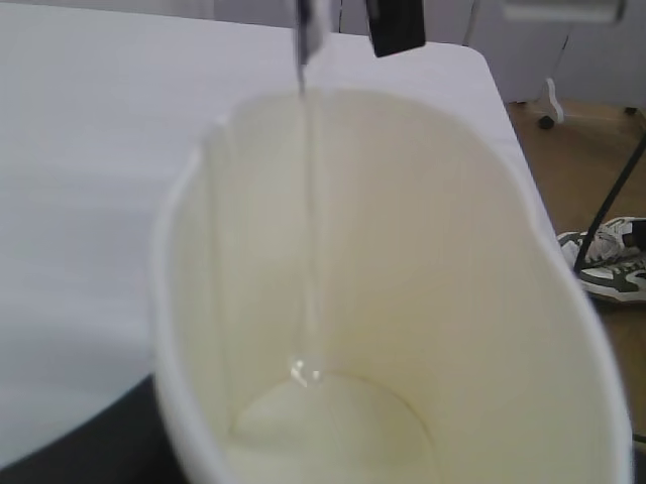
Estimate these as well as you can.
point (226,95) / point (109,299) distance (meters): 0.197
measured depth of point (226,95) (meters): 0.368
point (109,299) or point (495,56) farther away: point (495,56)
deeper of point (469,38) and point (75,293): point (469,38)
estimated depth of point (54,212) (meters): 0.262
point (97,156) depth from viewpoint (meters): 0.301
